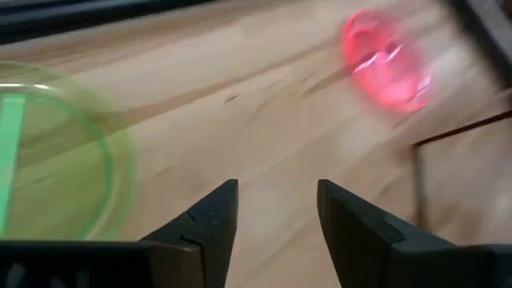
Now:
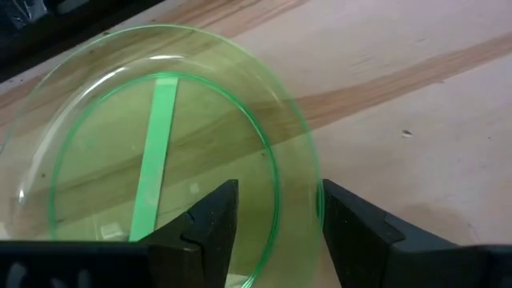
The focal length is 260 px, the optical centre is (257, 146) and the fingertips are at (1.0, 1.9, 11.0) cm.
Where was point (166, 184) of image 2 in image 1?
[22, 166]
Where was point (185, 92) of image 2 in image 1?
[31, 107]
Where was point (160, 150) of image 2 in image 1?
[12, 144]
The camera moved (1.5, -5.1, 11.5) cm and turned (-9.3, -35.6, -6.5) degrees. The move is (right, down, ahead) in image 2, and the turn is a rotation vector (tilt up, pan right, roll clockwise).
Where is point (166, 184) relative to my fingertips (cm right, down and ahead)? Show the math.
Same point in image 1: (22, 166)
Lens distortion: small
Without the rotation = (22, 166) rotated by (9.3, 35.6, 6.5) degrees = (228, 111)
Parallax in y = 111 - 184 = -73 px
Pixels from centre = 111 - 146 = -35 px
Depth = (focal length * move down - pixels from centre * move ahead) / parallax = (260 * (-5.1) - (-35) * 11.5) / (-73) = (-1326 - (-402.5)) / (-73) = -923.5 / (-73) = 12.7 cm
Right of the camera = (x - centre x) * depth / focal length = (166 - 257) * 12.7 / 260 = -4.4 cm
Down from the camera = (y - centre y) * depth / focal length = (184 - 146) * 12.7 / 260 = 1.9 cm
From the fingertips = (right, down, depth) - fingertips = (-4.4, 1.9, 12.7) - (1.0, 1.9, 11.0) = (-5.4, 0.0, 1.7) cm
Between the fingers? no
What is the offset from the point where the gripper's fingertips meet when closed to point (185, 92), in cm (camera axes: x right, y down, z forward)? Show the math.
Same point in image 1: (31, 107)
Lens distortion: small
Without the rotation = (31, 107) rotated by (9.3, 35.6, 6.5) degrees = (235, 64)
Parallax in x = 235 - 185 = 50 px
Pixels from centre = 235 - 257 = -22 px
Depth = (focal length * move right - pixels from centre * move ahead) / parallax = (260 * 1.5 - (-22) * 11.5) / 50 = (390 - (-253)) / 50 = 643 / 50 = 12.9 cm
Right of the camera = (x - centre x) * depth / focal length = (185 - 257) * 12.9 / 260 = -3.6 cm
Down from the camera = (y - centre y) * depth / focal length = (92 - 146) * 12.9 / 260 = -2.7 cm
From the fingertips = (right, down, depth) - fingertips = (-3.6, -2.7, 12.9) - (1.0, 1.9, 11.0) = (-4.6, -4.6, 1.9) cm
Between the fingers? no
